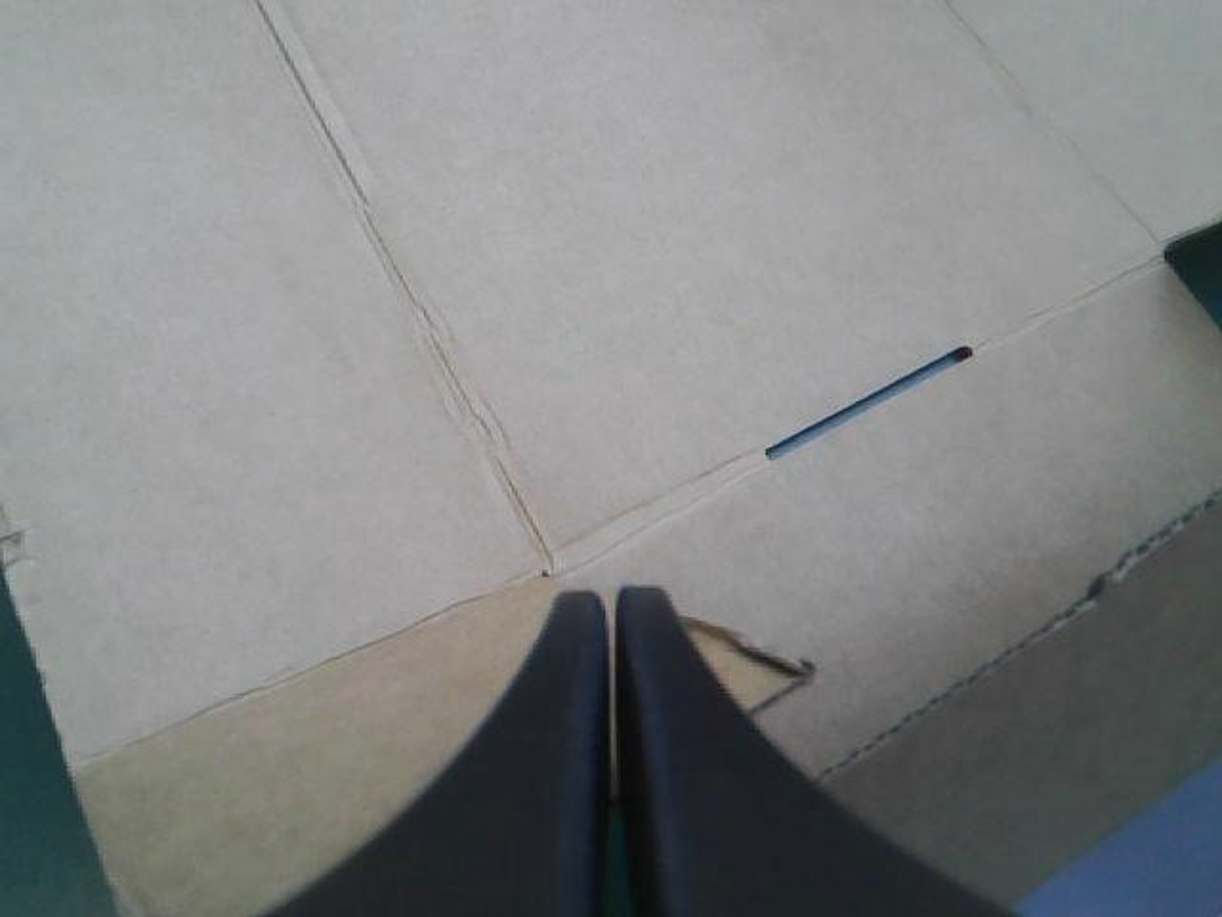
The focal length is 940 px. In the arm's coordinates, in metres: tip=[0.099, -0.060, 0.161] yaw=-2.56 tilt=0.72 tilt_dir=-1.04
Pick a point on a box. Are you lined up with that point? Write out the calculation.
Box: pixel (631, 251)
Going straight down, the gripper lands at: (596, 704)
Gap right in the image ~ 0.013 m
Gap up in the image ~ 0.115 m
Image right, in the arm's axes = (cos(yaw), sin(yaw)) = (cos(-2.56), sin(-2.56)) = (-0.836, -0.549)
Image up, in the arm's axes = (-sin(yaw), cos(yaw)) = (0.549, -0.836)
Move = gap right * image right + gap up * image up = 0.013 * (-0.836, -0.549) + 0.115 * (0.549, -0.836) = (0.052, -0.103) m
Goal = tip + move = (0.099, -0.060) + (0.052, -0.103) = (0.151, -0.163) m
Length of the move = sqrt(0.052**2 + (-0.103)**2) = 0.115 m
Lined up (within 0.02 m)? 0.115 >= 0.02, so no
